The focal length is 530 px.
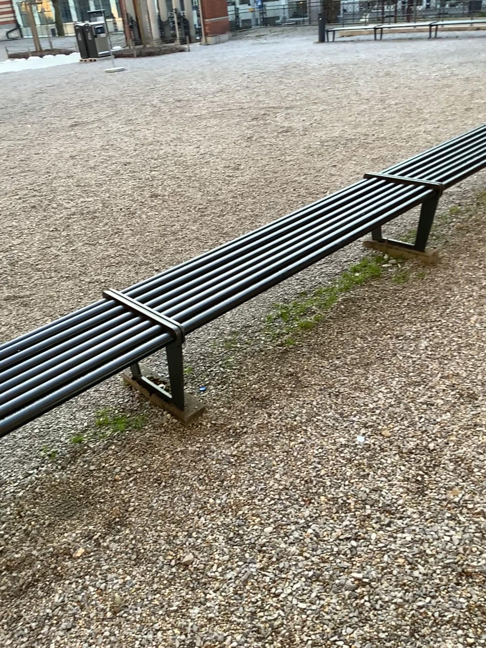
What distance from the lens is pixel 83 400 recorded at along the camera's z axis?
8.27 feet

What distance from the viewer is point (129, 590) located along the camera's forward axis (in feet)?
5.43

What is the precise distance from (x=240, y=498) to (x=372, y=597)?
554mm

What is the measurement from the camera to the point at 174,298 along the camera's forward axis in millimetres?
2295

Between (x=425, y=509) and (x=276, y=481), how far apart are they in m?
0.53

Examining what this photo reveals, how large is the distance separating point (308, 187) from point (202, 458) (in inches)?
132

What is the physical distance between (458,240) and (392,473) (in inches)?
89.2

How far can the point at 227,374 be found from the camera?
2592 millimetres

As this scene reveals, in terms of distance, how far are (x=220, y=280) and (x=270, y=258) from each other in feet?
1.01

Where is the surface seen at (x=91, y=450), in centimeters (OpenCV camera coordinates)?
(-63, 56, 224)

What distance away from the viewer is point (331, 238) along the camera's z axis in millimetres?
2750

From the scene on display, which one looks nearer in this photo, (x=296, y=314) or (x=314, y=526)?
(x=314, y=526)

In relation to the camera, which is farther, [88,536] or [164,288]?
[164,288]

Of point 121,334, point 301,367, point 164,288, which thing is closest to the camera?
point 121,334

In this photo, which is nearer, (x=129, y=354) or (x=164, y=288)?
(x=129, y=354)

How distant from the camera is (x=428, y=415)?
221 centimetres

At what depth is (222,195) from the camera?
16.0ft

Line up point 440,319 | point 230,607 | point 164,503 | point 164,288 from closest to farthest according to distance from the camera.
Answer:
1. point 230,607
2. point 164,503
3. point 164,288
4. point 440,319

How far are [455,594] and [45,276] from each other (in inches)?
128

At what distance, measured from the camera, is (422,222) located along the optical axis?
3369 mm

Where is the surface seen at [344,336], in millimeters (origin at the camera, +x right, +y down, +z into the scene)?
(534, 103, 2785)

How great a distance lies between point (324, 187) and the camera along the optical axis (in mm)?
4898

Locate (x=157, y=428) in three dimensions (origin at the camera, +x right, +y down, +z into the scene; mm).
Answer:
(-369, 482, 2324)
